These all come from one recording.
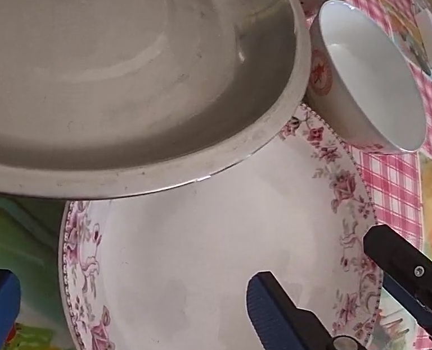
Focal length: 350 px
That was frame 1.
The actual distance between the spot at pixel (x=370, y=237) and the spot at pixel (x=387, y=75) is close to 15 cm.
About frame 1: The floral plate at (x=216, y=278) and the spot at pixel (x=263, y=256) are 3 cm apart.
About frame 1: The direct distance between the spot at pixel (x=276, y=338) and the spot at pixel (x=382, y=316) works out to 18 cm.
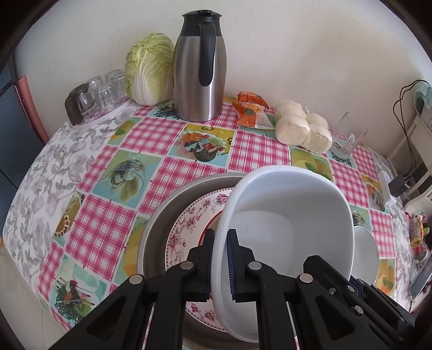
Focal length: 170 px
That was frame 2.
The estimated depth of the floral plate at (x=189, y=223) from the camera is 20 cm.
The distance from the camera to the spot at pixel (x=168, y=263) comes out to 16 cm.
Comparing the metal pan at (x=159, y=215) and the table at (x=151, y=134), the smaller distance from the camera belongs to the metal pan.
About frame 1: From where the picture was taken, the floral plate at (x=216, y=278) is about 16 cm away.
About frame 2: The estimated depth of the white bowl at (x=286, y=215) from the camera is 14 cm.
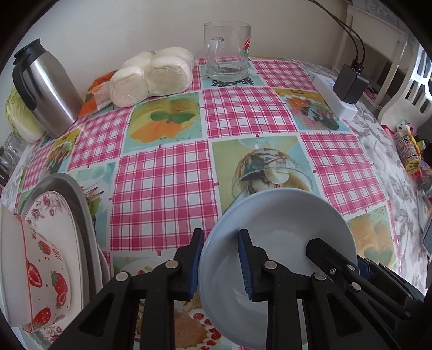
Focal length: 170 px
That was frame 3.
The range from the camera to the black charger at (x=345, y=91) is 18 cm.
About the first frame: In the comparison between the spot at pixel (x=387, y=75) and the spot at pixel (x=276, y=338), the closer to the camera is the spot at pixel (x=276, y=338).
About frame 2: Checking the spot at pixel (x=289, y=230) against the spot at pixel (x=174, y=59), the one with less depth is the spot at pixel (x=289, y=230).
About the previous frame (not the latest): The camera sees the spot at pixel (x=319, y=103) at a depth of 43 cm.
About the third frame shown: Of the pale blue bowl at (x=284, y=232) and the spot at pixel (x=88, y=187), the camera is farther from the spot at pixel (x=88, y=187).
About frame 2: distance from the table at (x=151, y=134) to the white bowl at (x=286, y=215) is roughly 33 cm
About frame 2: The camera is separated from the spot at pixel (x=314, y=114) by 34 cm.
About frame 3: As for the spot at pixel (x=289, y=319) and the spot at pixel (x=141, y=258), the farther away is the spot at pixel (x=141, y=258).
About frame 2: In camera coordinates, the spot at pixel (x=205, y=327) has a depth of 13 cm.
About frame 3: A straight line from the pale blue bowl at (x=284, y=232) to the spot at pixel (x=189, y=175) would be 11 cm long.
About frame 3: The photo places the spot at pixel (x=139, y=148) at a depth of 20 cm.
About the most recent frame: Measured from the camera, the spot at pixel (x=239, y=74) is 26 cm away.
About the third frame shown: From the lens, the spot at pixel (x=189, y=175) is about 18 cm away.
